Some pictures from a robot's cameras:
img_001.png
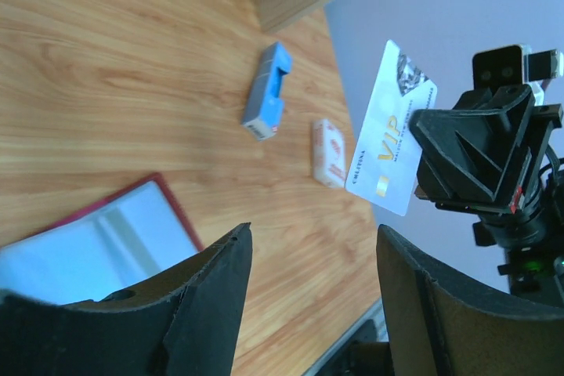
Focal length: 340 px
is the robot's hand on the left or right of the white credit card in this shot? Left.
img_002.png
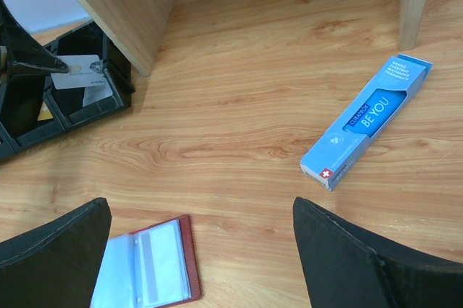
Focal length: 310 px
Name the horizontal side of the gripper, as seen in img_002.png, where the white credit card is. Left.
